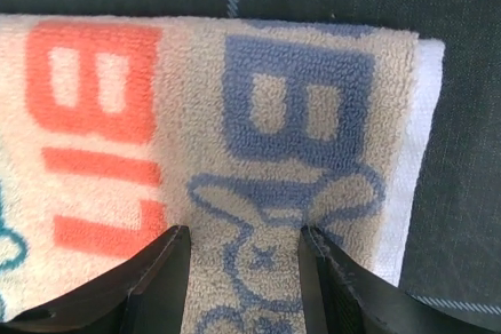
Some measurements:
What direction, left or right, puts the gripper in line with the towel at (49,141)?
Left, I think.
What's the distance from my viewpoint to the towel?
About 14.0cm from the camera.
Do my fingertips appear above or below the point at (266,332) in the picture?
In the picture, the fingertips are above the point at (266,332).
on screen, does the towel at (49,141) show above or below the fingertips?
In the photo, the towel at (49,141) is above the fingertips.
